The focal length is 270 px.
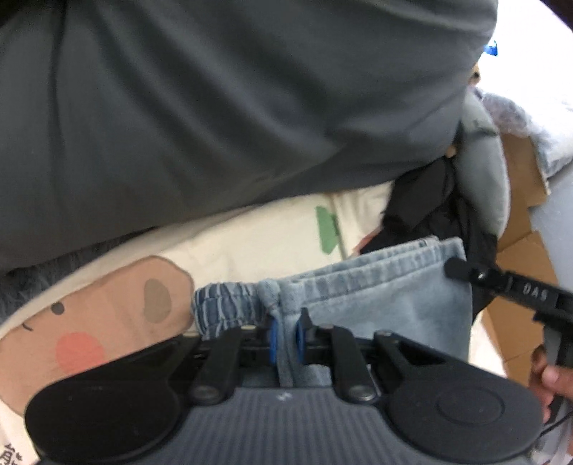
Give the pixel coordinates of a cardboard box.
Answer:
(523, 229)

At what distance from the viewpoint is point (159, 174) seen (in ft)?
0.435

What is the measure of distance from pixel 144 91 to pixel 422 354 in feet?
0.515

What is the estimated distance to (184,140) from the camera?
125mm

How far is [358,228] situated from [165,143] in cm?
23.6

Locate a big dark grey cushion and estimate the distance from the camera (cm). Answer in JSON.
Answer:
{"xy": [233, 107], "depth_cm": 12.8}

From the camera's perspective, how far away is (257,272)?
229 millimetres

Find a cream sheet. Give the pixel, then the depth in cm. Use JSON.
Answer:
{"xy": [251, 236], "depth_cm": 23.8}

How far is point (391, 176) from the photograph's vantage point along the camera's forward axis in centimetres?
29.9

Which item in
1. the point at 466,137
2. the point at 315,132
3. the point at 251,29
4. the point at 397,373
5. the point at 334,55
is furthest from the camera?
the point at 466,137

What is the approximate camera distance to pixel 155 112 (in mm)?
105

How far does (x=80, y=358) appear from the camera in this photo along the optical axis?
12.4 centimetres

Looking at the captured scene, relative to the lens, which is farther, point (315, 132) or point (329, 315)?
point (315, 132)

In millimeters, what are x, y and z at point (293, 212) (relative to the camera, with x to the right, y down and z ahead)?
(5, -34, 277)

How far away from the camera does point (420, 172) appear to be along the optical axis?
0.312 meters

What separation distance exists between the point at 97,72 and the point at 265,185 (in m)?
0.165

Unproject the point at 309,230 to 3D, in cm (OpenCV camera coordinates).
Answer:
(2.2, -1.4, 27.5)

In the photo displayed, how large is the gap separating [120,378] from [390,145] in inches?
11.47

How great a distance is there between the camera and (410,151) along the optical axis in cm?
27.4

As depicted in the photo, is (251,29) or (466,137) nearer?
(251,29)
